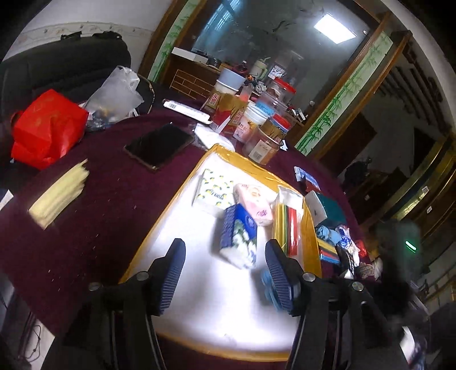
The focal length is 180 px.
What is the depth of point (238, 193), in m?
0.281
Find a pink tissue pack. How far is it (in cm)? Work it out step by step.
Pixel: (249, 195)
Edge pixels: (244, 184), (262, 226)
Size in the image = √((262 − 244)² + (226 − 184)²) = 46 px
True size ≈ 7.7 cm
Distance from the camera = focal length × true size ÷ size in the image = 180 × 7.7 ÷ 46 = 30.1 cm
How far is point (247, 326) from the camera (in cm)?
15.7
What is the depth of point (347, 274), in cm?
27.8
